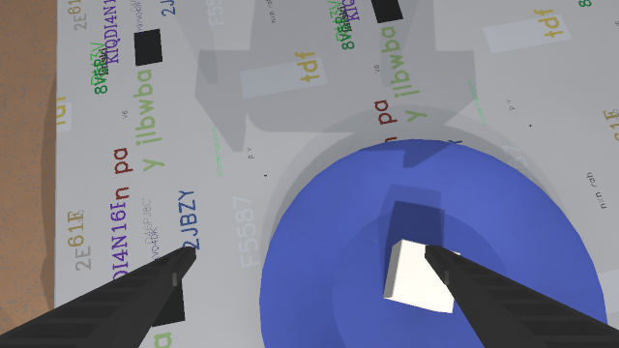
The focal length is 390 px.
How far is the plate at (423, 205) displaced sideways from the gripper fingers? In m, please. right by 0.066 m
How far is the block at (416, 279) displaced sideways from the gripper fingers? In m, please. right by 0.051 m
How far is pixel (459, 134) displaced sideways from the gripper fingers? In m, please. right by 0.094 m
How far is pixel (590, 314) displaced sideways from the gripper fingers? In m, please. right by 0.141 m
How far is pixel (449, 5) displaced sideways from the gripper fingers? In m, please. right by 0.098 m
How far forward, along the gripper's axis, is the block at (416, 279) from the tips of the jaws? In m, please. around 0.027 m
